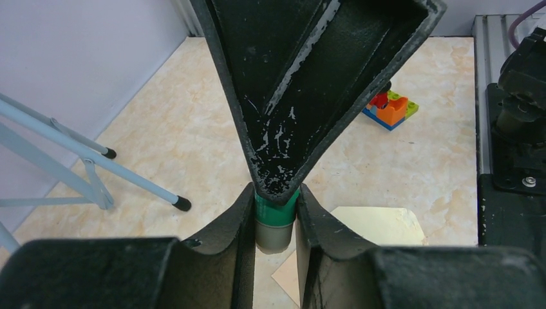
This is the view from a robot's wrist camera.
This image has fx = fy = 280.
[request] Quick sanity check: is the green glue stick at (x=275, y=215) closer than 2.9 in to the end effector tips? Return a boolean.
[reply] True
